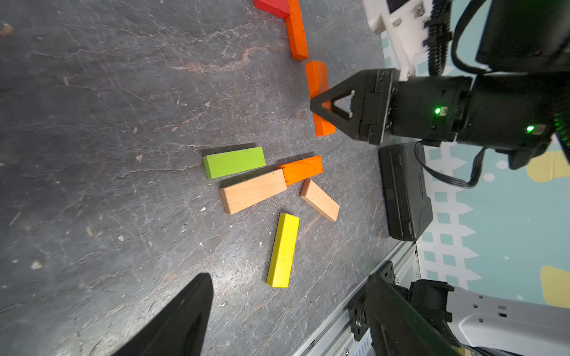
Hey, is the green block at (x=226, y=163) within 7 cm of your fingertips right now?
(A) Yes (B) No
(B) No

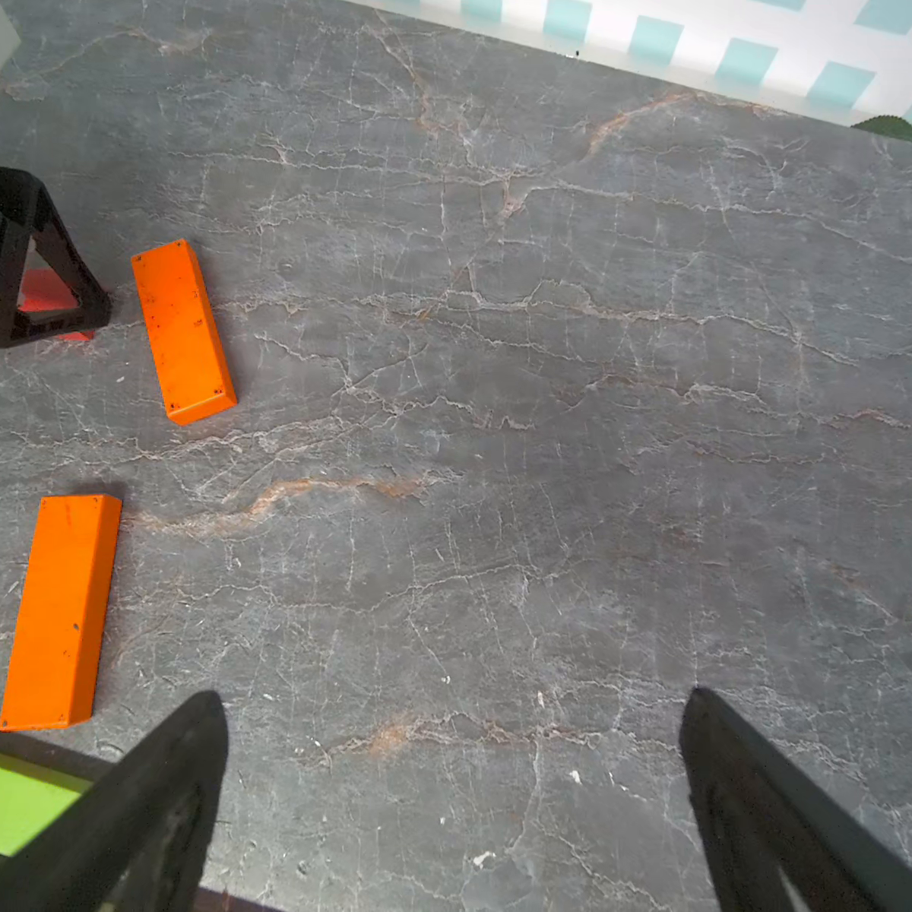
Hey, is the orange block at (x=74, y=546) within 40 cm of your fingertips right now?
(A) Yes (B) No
(A) Yes

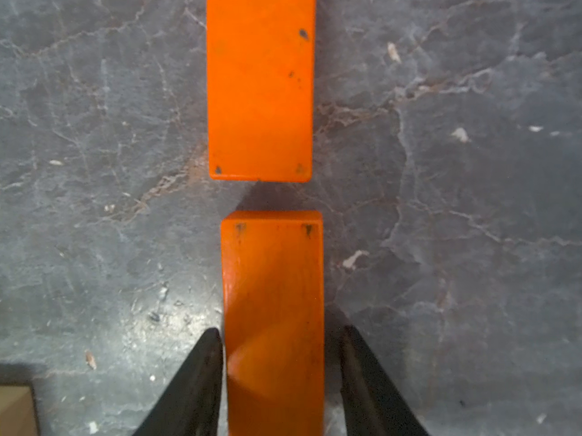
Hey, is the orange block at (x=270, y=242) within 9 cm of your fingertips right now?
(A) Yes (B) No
(A) Yes

